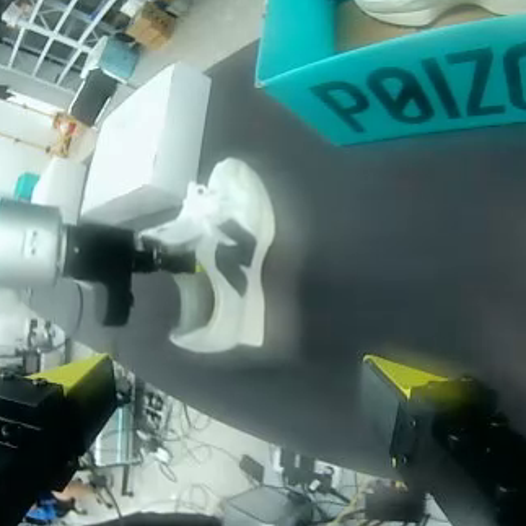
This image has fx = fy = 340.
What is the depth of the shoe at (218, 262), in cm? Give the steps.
True size: about 23.2 cm
Edge pixels: (197, 186), (242, 344)
Size in the image = sqrt((242 - 197)^2 + (344 - 186)^2) = 164 px
Distance = focal length * true size / size in the image = 340 * 23.2 / 164 = 48.1 cm
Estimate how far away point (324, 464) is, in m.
0.931
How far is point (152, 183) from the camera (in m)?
0.586
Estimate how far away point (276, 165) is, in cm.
51.6
